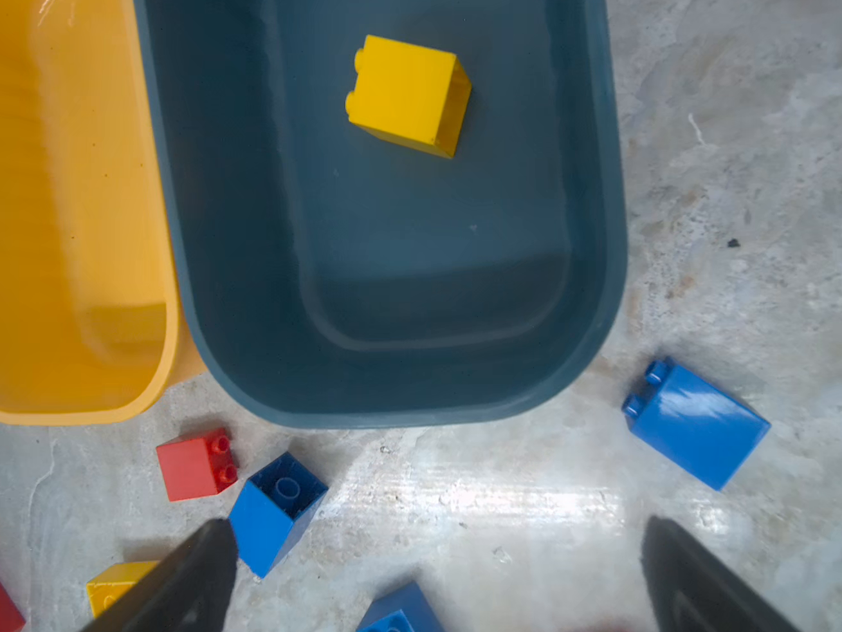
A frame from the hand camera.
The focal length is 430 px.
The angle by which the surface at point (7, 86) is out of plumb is 4 deg.
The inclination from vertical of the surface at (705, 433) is 90 deg.
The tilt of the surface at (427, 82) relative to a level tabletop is 1 deg.
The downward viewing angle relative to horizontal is 68 deg.
